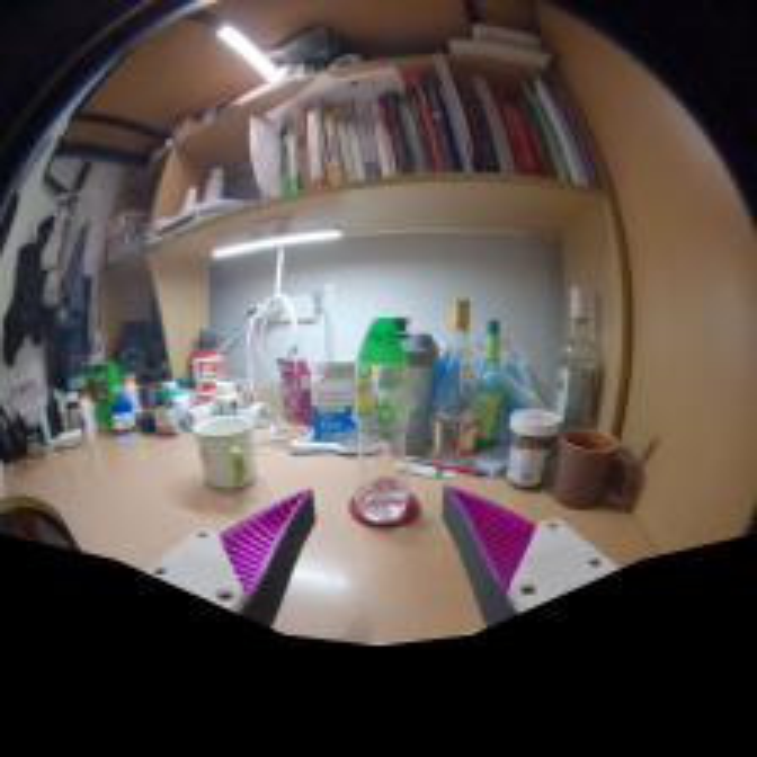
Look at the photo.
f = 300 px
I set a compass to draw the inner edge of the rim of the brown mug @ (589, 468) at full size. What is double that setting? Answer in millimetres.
88 millimeters.
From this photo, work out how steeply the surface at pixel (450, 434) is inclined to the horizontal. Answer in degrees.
90 deg.
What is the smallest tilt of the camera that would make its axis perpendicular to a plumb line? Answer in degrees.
10 deg.
